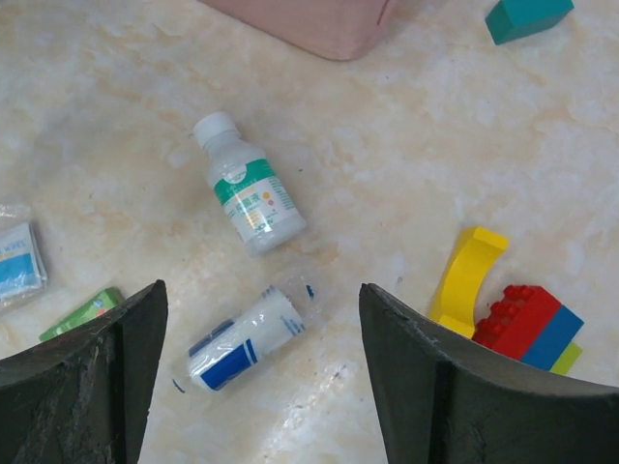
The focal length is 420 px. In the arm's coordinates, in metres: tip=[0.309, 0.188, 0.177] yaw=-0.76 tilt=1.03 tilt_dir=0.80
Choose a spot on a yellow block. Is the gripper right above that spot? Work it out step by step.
Yellow block: pixel (480, 246)
Spot straight below the gripper: (262, 298)
Gap right in the image ≈ 0.154 m
Gap up in the image ≈ 0.037 m
Image right, in the arm's axes = (cos(yaw), sin(yaw)) = (cos(-0.76), sin(-0.76)) = (0.725, -0.689)
Image up, in the arm's axes = (-sin(yaw), cos(yaw)) = (0.689, 0.725)
Move = gap right × image right + gap up × image up = 0.154 × (0.725, -0.689) + 0.037 × (0.689, 0.725) = (0.137, -0.079) m
New position = tip + move = (0.309, 0.188) + (0.137, -0.079) = (0.446, 0.109) m
Length of the move = √(0.137² + (-0.079)²) = 0.158 m
Lined up (within 0.02 m)? 0.158 ≥ 0.02, so no
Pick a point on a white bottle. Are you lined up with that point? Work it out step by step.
White bottle: pixel (244, 181)
Spot straight below the gripper: (262, 298)
Gap right in the image ≈ -0.012 m
Gap up in the image ≈ 0.075 m
Image right, in the arm's axes = (cos(yaw), sin(yaw)) = (cos(-0.76), sin(-0.76)) = (0.725, -0.689)
Image up, in the arm's axes = (-sin(yaw), cos(yaw)) = (0.689, 0.725)
Move = gap right × image right + gap up × image up = -0.012 × (0.725, -0.689) + 0.075 × (0.689, 0.725) = (0.043, 0.063) m
New position = tip + move = (0.309, 0.188) + (0.043, 0.063) = (0.352, 0.251) m
Length of the move = √(0.043² + 0.063²) = 0.076 m
Lined up (within 0.02 m)? 0.076 ≥ 0.02, so no
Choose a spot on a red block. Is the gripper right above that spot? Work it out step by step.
Red block: pixel (508, 331)
Spot straight below the gripper: (262, 298)
Gap right in the image ≈ 0.163 m
Gap up in the image ≈ -0.020 m
Image right, in the arm's axes = (cos(yaw), sin(yaw)) = (cos(-0.76), sin(-0.76)) = (0.725, -0.689)
Image up, in the arm's axes = (-sin(yaw), cos(yaw)) = (0.689, 0.725)
Move = gap right × image right + gap up × image up = 0.163 × (0.725, -0.689) + (-0.020) × (0.689, 0.725) = (0.104, -0.127) m
New position = tip + move = (0.309, 0.188) + (0.104, -0.127) = (0.413, 0.061) m
Length of the move = √(0.104² + (-0.127)²) = 0.164 m
Lined up (within 0.02 m)? 0.164 ≥ 0.02, so no
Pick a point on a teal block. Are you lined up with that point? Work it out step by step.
Teal block: pixel (522, 21)
Spot straight below the gripper: (262, 298)
Gap right in the image ≈ 0.191 m
Gap up in the image ≈ 0.205 m
Image right, in the arm's axes = (cos(yaw), sin(yaw)) = (cos(-0.76), sin(-0.76)) = (0.725, -0.689)
Image up, in the arm's axes = (-sin(yaw), cos(yaw)) = (0.689, 0.725)
Move = gap right × image right + gap up × image up = 0.191 × (0.725, -0.689) + 0.205 × (0.689, 0.725) = (0.280, 0.017) m
New position = tip + move = (0.309, 0.188) + (0.280, 0.017) = (0.589, 0.205) m
Length of the move = √(0.280² + 0.017²) = 0.281 m
Lined up (within 0.02 m)? 0.281 ≥ 0.02, so no
